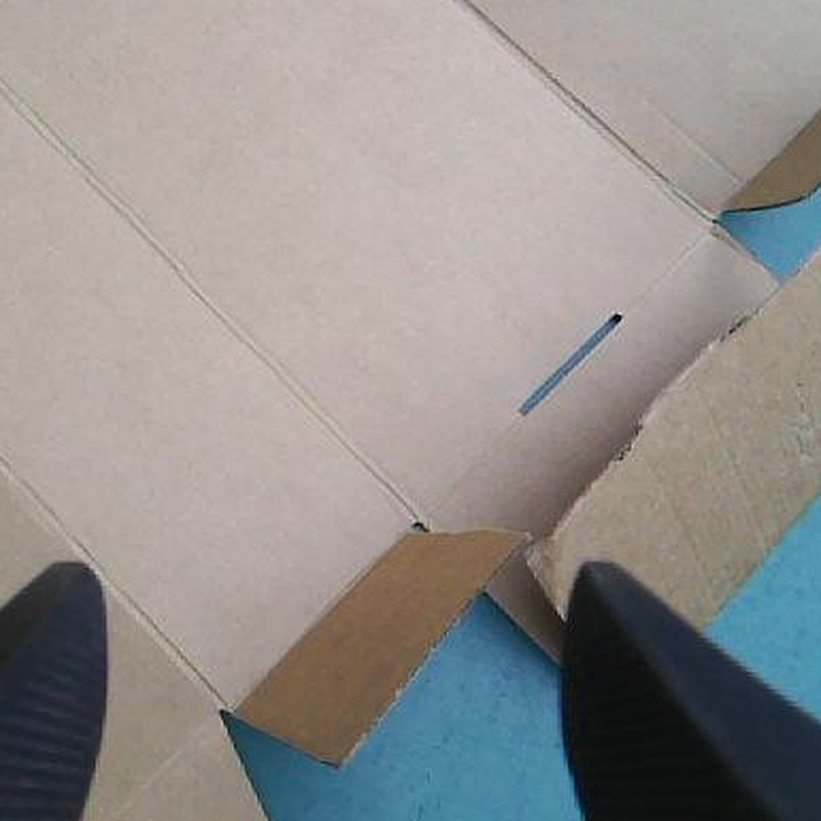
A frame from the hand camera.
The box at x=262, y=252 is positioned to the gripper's left.
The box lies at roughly 424 millimetres from the camera.
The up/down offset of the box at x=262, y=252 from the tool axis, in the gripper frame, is 35 millimetres down.
